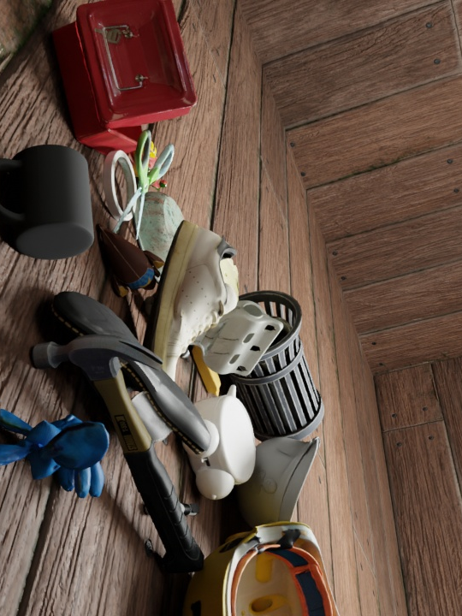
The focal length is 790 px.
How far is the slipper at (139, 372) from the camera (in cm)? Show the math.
Edge pixels: (57, 293), (212, 444)
Real size parallel to the image plane ≈ 23.4 cm
Apparent size = √((212 − 57)² + (444 − 293)²) = 216 px
Depth = focal length × real size / apparent size = 790 × 23.4 / 216 = 85.6 cm
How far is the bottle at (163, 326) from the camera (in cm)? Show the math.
Edge pixels: (163, 284), (163, 359)
Real size parallel to the image plane ≈ 10.3 cm
Apparent size = 359 − 284 = 75 px
Depth = focal length × real size / apparent size = 790 × 10.3 / 75 = 108.5 cm
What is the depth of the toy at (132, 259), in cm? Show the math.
Edge pixels: (96, 227), (162, 266)
Real size parallel to the image plane ≈ 9.9 cm
Apparent size = √((162 − 96)² + (266 − 227)²) = 77 px
Depth = focal length × real size / apparent size = 790 × 9.9 / 77 = 101.6 cm
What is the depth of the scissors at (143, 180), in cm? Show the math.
Edge pixels: (150, 131), (112, 230)
Real size parallel to the image plane ≈ 14.1 cm
Apparent size = √((150 − 112)² + (230 − 131)²) = 106 px
Depth = focal length × real size / apparent size = 790 × 14.1 / 106 = 105.1 cm
